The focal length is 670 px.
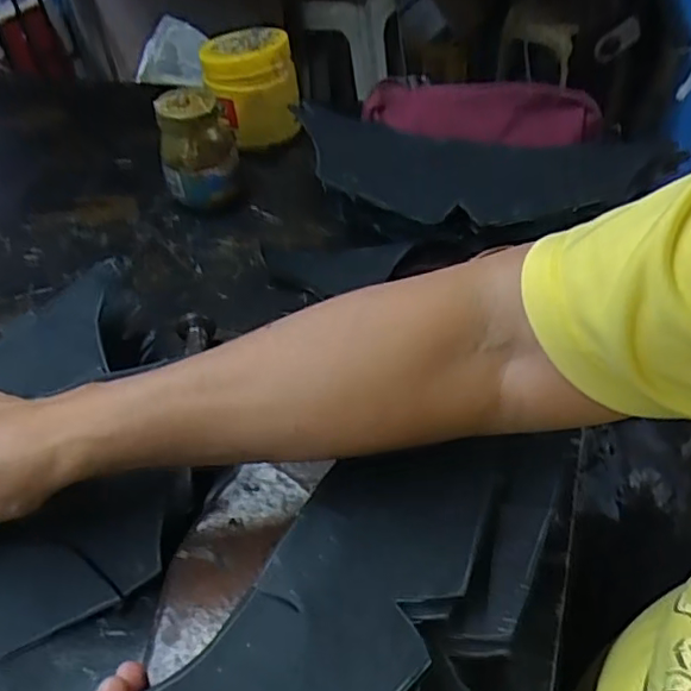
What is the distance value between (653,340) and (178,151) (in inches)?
20.23

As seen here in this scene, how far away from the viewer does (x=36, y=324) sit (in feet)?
1.552

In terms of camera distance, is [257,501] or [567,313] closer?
[567,313]

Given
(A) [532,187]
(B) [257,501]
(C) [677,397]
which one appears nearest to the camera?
(C) [677,397]

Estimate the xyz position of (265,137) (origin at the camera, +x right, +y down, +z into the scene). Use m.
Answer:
(-0.086, -0.220, 0.762)

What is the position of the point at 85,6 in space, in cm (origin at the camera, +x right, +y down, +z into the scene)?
(-84.8, -108.9, 236.9)

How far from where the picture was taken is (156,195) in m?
0.712

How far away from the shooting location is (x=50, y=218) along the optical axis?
2.326 feet

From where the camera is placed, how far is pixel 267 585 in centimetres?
31.1

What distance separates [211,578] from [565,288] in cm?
23.7

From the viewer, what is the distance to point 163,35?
994mm

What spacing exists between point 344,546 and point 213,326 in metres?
0.254

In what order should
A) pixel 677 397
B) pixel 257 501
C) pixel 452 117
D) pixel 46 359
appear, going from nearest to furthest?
pixel 677 397
pixel 257 501
pixel 46 359
pixel 452 117

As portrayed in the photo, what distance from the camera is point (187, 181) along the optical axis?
661mm

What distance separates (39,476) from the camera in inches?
12.26

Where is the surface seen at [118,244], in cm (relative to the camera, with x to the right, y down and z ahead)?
(-21.3, -9.1, 65.2)

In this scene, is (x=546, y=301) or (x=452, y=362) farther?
(x=452, y=362)

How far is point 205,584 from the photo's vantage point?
1.166 feet

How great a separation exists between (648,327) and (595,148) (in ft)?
1.263

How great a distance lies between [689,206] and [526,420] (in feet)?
0.402

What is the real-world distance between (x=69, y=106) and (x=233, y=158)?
343 mm

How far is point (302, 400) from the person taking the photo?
1.028ft

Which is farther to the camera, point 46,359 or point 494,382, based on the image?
point 46,359
